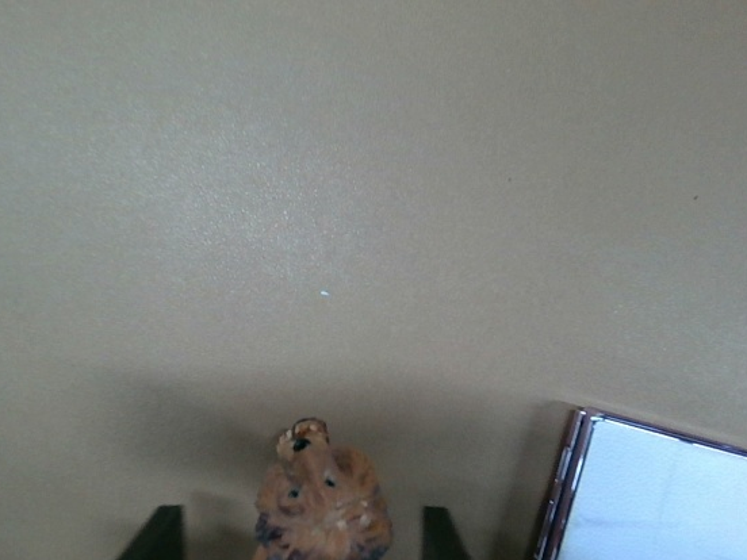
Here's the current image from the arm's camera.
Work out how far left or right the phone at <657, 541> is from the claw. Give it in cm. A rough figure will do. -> right by 12
